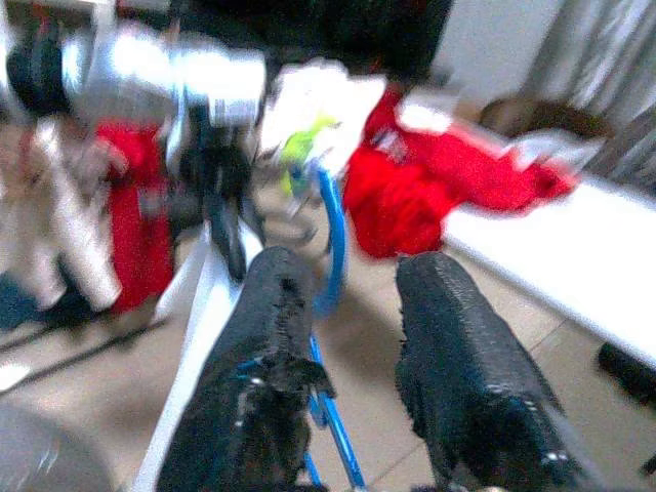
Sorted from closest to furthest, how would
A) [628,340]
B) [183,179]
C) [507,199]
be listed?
[183,179], [628,340], [507,199]

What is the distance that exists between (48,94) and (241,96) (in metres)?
0.163

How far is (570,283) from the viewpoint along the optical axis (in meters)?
0.583

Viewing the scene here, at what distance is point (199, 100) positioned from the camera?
29.3cm

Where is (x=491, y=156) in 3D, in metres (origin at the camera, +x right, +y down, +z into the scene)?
(0.316, -0.159, 0.782)

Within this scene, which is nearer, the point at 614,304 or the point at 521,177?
the point at 614,304

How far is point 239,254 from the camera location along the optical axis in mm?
275

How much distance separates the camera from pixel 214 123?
0.291 m

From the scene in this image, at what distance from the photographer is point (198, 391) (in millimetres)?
62

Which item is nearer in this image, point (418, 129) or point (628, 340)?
point (628, 340)

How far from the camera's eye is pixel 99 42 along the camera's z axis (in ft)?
1.043

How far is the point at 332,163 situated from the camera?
2.618ft

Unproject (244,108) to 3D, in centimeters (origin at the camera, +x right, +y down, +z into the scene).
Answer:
(-5.9, -9.4, 29.5)

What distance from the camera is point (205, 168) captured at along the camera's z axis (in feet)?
0.999

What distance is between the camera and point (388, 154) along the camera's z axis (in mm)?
789

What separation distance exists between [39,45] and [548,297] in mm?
614

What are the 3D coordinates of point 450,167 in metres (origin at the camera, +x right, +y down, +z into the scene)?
(0.230, -0.133, 0.762)

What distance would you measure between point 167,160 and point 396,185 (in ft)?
1.579

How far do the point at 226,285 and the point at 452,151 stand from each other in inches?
24.62

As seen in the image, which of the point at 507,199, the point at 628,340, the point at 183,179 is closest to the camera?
the point at 183,179

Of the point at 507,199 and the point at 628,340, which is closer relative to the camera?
the point at 628,340

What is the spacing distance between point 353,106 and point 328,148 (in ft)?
0.609

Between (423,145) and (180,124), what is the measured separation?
1.857 ft
